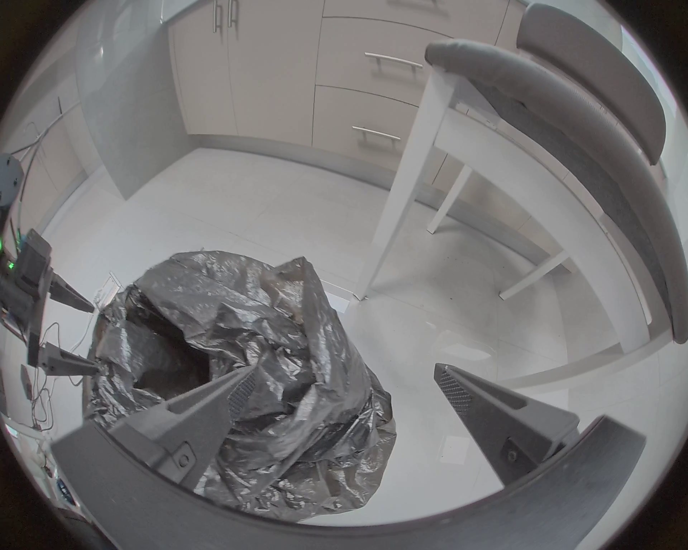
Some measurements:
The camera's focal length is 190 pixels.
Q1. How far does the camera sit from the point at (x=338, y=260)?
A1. In this image, the depth of the point at (x=338, y=260) is roughly 48 centimetres.

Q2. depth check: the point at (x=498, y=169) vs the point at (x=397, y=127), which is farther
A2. In terms of distance to the camera, between the point at (x=498, y=169) and the point at (x=397, y=127) the larger belongs to the point at (x=397, y=127).

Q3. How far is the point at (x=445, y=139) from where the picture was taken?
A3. As far as I can tell, the point at (x=445, y=139) is 13 centimetres from the camera.

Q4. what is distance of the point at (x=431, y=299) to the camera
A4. The point at (x=431, y=299) sits 46 centimetres from the camera.

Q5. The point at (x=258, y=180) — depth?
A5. Seen from the camera, the point at (x=258, y=180) lies at a depth of 63 centimetres.

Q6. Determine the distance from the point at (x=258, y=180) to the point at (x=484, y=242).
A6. The real-world distance between the point at (x=258, y=180) and the point at (x=484, y=242) is approximately 92 centimetres.

